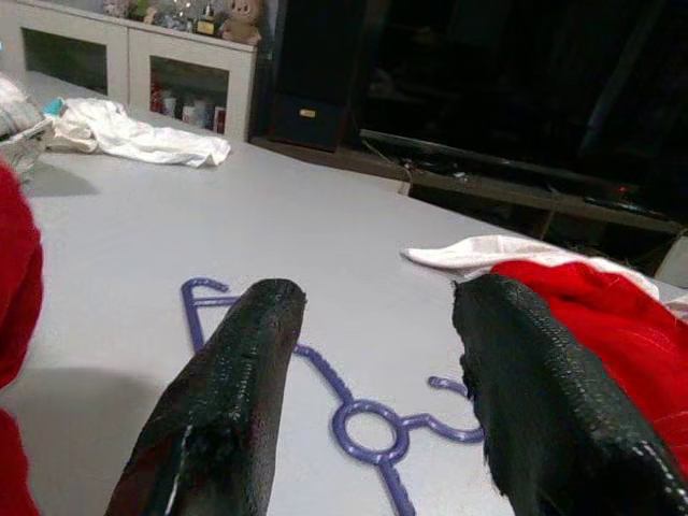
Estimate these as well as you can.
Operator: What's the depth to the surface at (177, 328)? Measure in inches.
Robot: The depth is 11.9 in.
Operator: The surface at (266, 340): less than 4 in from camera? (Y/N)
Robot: Y
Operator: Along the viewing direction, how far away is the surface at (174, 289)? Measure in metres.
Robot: Somewhere near 0.345 m.
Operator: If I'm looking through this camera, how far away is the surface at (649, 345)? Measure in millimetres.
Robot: 303 mm or so.
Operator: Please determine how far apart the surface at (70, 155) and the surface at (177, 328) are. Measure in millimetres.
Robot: That's roughly 448 mm.
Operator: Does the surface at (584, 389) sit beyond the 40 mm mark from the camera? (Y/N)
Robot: Y
